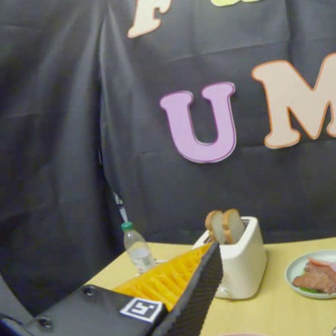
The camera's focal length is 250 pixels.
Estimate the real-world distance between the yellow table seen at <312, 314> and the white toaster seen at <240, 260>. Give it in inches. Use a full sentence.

The vector from the yellow table seen at <312, 314> to the white toaster seen at <240, 260> has a length of 8.0 inches.

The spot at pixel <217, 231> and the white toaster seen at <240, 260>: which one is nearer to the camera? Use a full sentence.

Measured from the camera, the closer of the spot at pixel <217, 231> and the white toaster seen at <240, 260> is the white toaster seen at <240, 260>.

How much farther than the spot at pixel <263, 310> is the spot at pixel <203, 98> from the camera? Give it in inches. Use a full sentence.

The spot at pixel <203, 98> is farther from the camera than the spot at pixel <263, 310> by 14.0 inches.

